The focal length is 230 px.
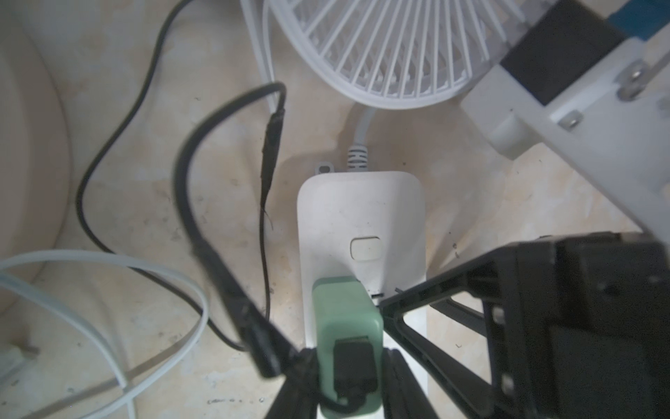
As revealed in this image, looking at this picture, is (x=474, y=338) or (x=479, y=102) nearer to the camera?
(x=479, y=102)

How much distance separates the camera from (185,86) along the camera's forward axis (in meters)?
0.123

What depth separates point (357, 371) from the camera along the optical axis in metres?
0.076

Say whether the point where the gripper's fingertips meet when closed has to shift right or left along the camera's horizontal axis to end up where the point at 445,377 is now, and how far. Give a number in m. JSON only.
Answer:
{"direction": "right", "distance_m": 0.041}

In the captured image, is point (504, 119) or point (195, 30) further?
point (195, 30)

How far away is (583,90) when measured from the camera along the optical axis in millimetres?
74

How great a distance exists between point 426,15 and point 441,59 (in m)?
0.016

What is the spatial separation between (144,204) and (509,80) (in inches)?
6.84

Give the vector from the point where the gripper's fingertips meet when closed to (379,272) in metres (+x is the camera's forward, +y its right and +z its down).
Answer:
(0.027, 0.022, -0.022)

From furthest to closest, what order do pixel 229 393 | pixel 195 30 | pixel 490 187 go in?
pixel 490 187 → pixel 229 393 → pixel 195 30

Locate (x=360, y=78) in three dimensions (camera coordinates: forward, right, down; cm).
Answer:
(9.0, 0.9, -4.9)

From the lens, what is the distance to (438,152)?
159 mm

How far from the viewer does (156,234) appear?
0.127m

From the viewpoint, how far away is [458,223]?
167mm

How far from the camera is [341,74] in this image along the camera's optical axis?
8.5cm

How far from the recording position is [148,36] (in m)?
0.117

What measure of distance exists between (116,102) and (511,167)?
0.807 feet

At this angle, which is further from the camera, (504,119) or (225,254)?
(225,254)

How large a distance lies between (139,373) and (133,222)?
0.265ft

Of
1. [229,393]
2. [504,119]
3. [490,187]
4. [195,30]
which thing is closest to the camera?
[504,119]

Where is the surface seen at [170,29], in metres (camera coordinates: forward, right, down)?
(0.119, -0.085, -0.088)

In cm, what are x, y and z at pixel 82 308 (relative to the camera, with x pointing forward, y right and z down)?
(12.2, -13.4, 4.7)

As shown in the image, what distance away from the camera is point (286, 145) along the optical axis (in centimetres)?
13.6

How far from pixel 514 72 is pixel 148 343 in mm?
210

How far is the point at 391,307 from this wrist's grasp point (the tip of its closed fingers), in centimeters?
3.0

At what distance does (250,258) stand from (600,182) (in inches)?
6.04

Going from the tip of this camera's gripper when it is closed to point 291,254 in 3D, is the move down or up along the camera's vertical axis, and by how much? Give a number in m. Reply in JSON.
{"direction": "up", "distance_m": 0.027}
